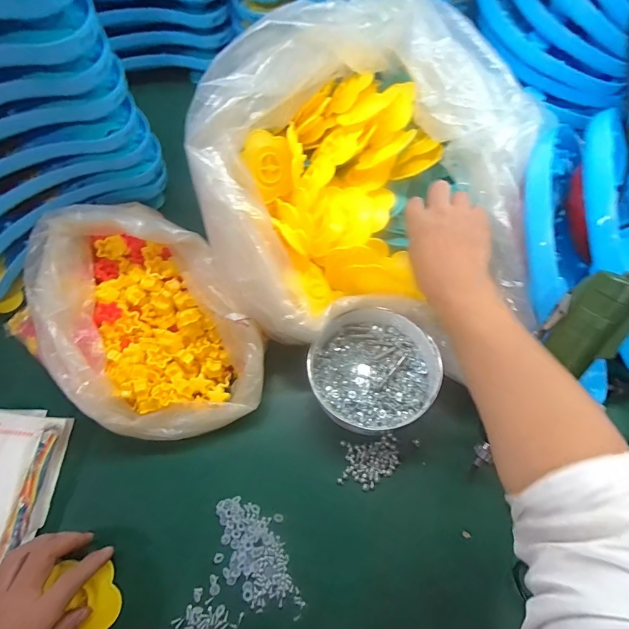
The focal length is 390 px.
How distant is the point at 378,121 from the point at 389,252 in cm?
16.5

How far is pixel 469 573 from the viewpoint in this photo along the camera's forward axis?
375mm

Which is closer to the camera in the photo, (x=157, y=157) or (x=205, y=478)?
(x=205, y=478)

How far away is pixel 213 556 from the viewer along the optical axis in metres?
0.377

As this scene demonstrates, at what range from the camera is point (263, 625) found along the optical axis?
35.1 cm

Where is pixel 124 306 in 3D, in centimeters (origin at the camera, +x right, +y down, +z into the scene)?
(-22.4, -0.8, 45.8)

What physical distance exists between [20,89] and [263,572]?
1.789ft

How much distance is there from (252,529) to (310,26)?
53.3cm

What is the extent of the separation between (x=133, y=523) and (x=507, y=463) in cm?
36.8

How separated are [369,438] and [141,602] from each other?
0.907ft

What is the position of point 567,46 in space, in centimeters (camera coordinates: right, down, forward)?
(35.0, -36.9, 55.6)

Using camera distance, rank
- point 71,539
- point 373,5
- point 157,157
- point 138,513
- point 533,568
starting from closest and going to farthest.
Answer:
point 533,568 → point 71,539 → point 138,513 → point 373,5 → point 157,157

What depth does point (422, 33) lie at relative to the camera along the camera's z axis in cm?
43.5

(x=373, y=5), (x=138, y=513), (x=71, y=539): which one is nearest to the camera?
(x=71, y=539)

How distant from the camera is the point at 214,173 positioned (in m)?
0.394

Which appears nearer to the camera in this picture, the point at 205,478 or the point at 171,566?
the point at 171,566

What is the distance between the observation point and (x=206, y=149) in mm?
404

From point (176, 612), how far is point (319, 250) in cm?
41.7

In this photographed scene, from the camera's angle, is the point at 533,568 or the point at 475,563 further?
the point at 475,563

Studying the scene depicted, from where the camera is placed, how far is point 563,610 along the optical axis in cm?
20.4

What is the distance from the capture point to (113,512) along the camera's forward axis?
396 mm

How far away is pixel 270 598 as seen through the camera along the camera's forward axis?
0.361 m

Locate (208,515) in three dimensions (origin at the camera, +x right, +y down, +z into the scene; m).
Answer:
(-0.113, 0.214, 0.399)
